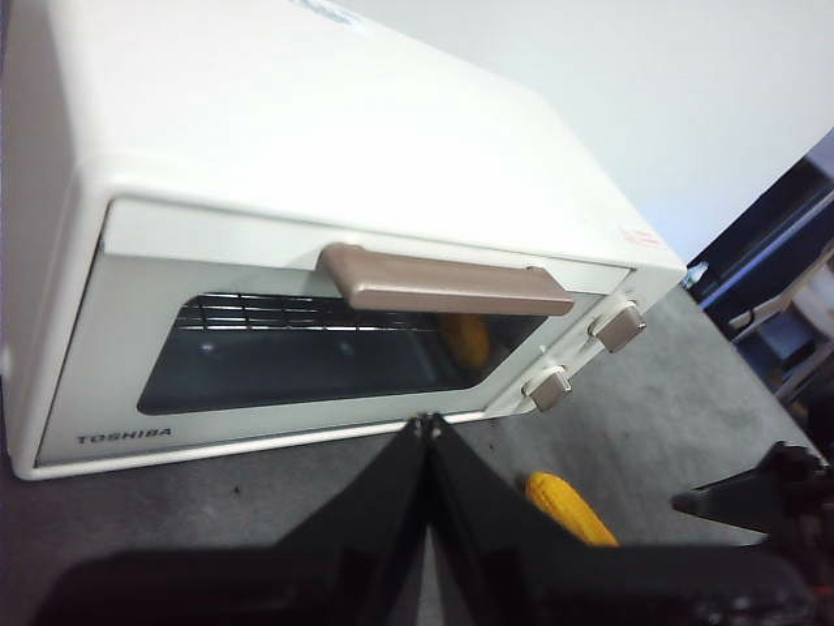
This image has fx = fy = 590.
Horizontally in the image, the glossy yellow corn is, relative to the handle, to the right.
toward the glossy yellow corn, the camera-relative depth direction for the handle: farther
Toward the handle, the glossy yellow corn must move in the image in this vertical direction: up.
